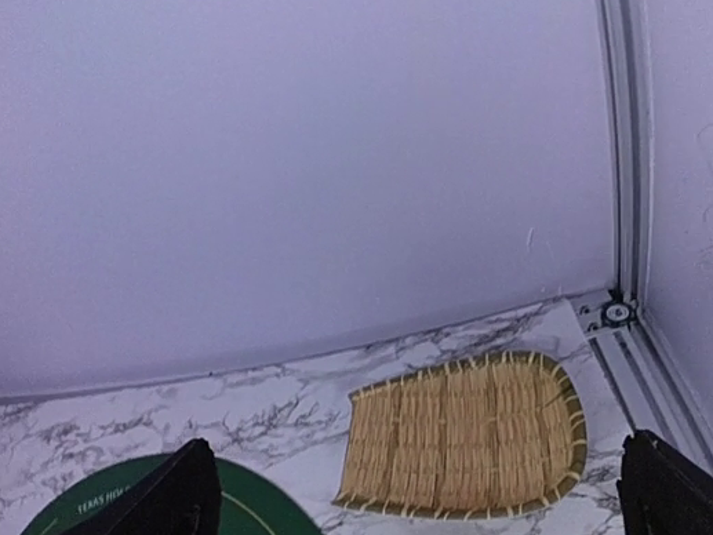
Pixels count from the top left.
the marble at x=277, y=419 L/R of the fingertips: left
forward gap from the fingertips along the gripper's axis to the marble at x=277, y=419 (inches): 10.8
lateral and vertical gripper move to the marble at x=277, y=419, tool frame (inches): left 6.0, then down 12.0
